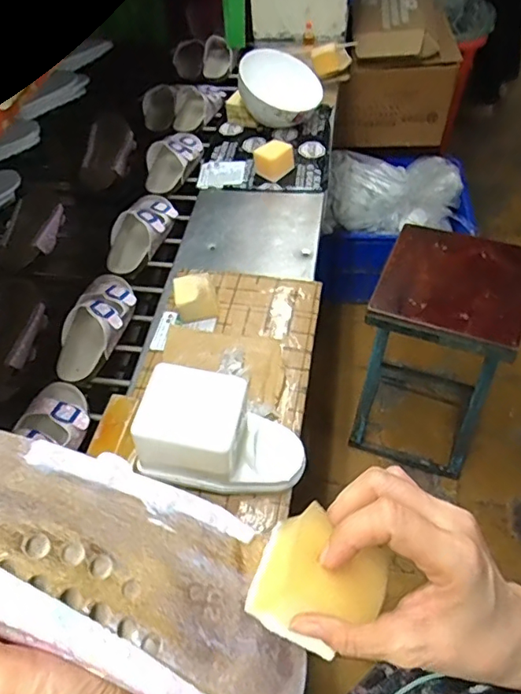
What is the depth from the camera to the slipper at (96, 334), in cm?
82.5
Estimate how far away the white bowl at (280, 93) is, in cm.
106.5
